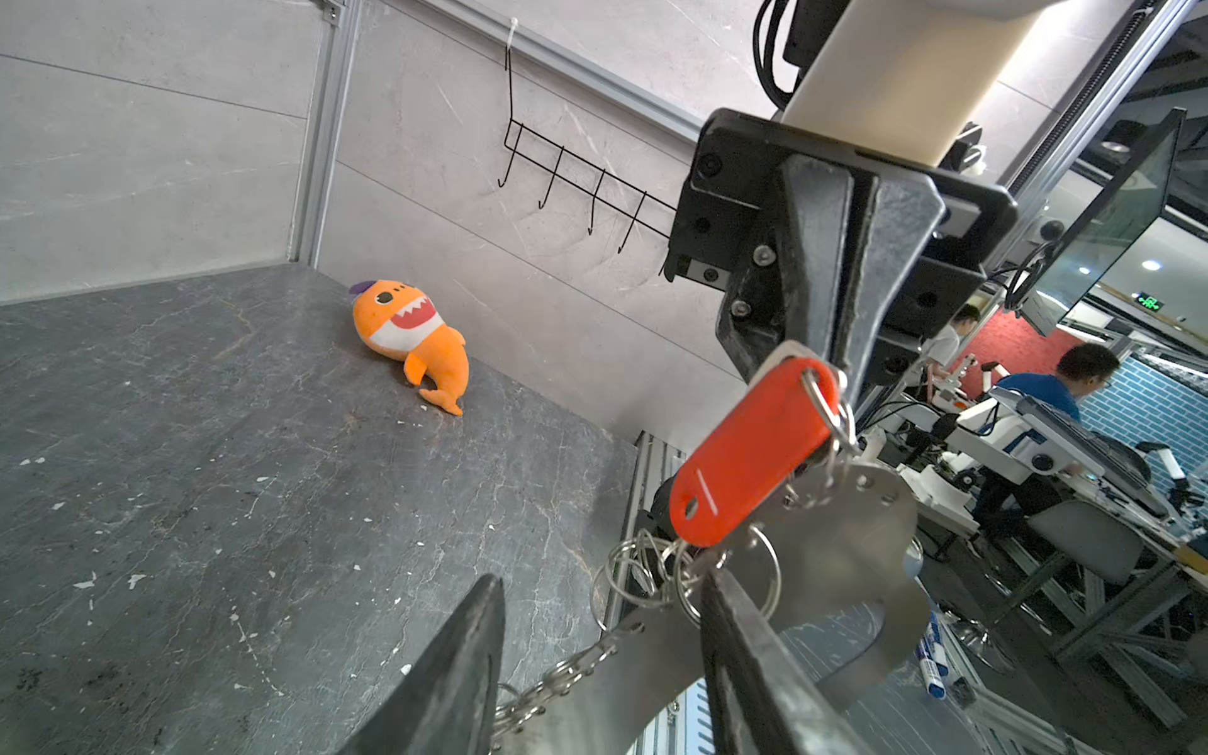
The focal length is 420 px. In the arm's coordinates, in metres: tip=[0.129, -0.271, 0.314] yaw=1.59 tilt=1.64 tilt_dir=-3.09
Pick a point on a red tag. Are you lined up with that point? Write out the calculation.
Red tag: at (752, 450)
Going straight down, the gripper lands: below the image
Error right in the image ≈ 0.020 m
Error up in the image ≈ 0.011 m
Image right, in the arm's axes = (cos(yaw), sin(yaw)) = (cos(1.59), sin(1.59)) = (-0.019, 1.000)
Image up, in the arm's axes = (-sin(yaw), cos(yaw)) = (-1.000, -0.019)
Move = error right × image right + error up × image up = 0.020 × (-0.019, 1.000) + 0.011 × (-1.000, -0.019) = (-0.011, 0.020) m
Target = tip + move = (0.129, -0.271) + (-0.011, 0.020) = (0.118, -0.251) m
Distance to move = √((-0.011)² + 0.020²) = 0.023 m
Lined up (within 0.02 m)? 0.023 ≥ 0.02, so no
